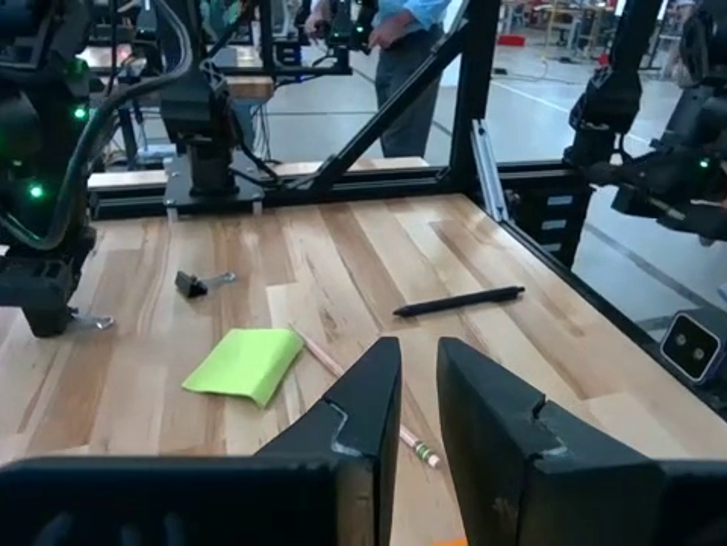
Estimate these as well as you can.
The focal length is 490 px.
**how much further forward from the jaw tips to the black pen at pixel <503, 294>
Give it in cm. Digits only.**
36.9

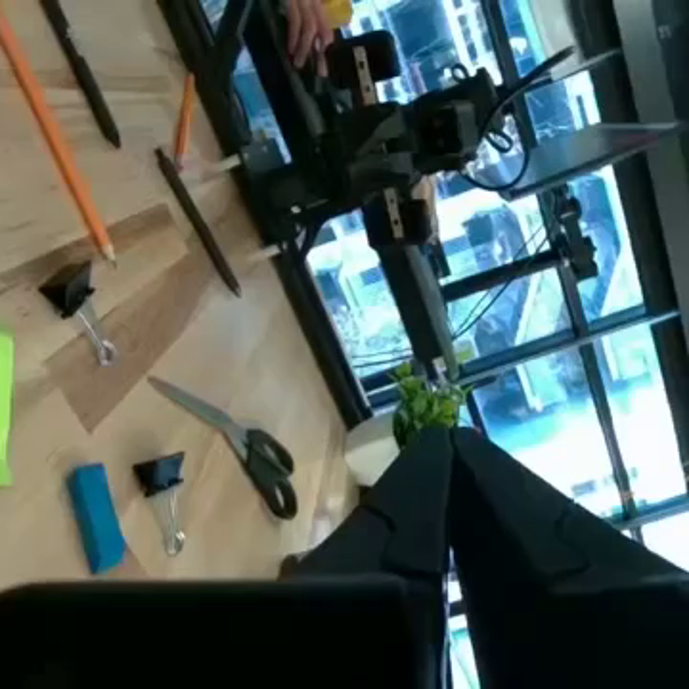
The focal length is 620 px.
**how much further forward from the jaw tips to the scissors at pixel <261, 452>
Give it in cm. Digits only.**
34.6

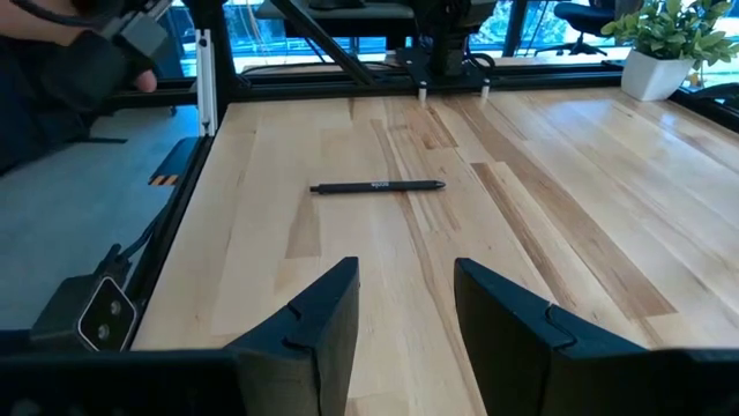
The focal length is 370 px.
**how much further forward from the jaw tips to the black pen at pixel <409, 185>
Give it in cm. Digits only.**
29.3

